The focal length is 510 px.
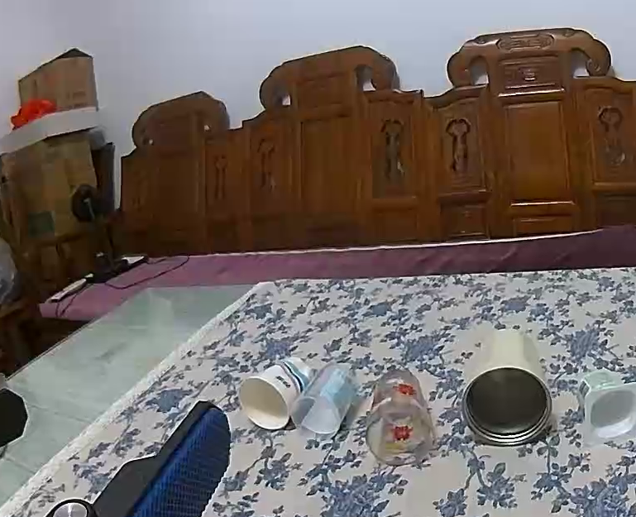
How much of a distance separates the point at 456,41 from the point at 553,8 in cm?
34.2

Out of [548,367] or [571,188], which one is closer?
[548,367]

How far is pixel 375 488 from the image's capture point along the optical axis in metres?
0.457

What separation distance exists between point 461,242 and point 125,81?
5.630ft

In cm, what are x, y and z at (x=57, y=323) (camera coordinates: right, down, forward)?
(-95.8, 22.3, 166.6)

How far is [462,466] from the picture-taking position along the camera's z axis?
45.7 centimetres

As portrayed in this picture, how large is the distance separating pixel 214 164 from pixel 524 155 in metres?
1.175

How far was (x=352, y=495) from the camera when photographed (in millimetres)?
453

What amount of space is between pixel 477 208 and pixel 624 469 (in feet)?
4.021

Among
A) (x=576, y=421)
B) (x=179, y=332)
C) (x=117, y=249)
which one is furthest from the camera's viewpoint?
(x=117, y=249)

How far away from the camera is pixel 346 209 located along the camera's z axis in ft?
5.695

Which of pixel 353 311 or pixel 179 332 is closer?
pixel 353 311

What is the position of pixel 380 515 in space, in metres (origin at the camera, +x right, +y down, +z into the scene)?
(0.047, 0.233, 0.419)

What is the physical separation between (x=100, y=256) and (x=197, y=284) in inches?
28.89

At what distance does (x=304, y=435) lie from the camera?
56.7 centimetres

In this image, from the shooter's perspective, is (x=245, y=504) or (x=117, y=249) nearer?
(x=245, y=504)

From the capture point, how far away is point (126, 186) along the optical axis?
2.223 meters

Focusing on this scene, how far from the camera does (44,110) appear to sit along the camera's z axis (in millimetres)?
2061

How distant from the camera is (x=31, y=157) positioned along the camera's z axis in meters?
1.984

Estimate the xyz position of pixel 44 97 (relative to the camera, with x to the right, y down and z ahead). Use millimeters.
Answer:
(-1365, -755, 2128)

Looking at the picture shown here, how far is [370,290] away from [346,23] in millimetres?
1126

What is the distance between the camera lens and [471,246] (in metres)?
1.460

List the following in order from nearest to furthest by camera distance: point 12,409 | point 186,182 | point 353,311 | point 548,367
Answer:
point 12,409, point 548,367, point 353,311, point 186,182
